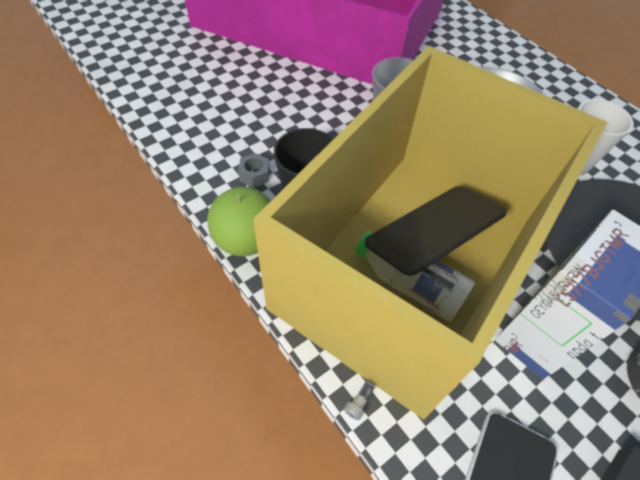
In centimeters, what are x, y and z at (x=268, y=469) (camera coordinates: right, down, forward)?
(-11.3, 50.2, 100.8)

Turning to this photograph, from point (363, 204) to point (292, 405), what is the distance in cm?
66.9

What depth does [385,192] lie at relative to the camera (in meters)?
0.610

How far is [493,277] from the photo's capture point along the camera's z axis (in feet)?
1.786

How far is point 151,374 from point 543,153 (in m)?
0.985

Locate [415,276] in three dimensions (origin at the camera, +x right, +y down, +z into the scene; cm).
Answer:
(10.1, 3.9, 48.8)

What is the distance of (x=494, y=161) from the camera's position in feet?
1.821

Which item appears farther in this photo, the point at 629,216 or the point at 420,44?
the point at 420,44

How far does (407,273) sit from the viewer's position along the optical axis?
46.1 centimetres

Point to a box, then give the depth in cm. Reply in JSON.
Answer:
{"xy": [580, 299], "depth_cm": 37.8}

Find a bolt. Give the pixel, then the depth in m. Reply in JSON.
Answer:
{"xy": [359, 402], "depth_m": 0.447}

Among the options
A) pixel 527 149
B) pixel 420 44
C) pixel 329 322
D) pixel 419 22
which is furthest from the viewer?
pixel 420 44

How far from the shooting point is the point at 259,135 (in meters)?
0.665

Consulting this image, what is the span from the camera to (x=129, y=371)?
1115 millimetres

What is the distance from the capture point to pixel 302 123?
2.237ft

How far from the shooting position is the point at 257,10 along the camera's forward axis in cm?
72.3

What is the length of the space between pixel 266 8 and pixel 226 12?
0.080 meters

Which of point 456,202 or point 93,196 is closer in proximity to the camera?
point 456,202

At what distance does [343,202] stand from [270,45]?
38.9cm
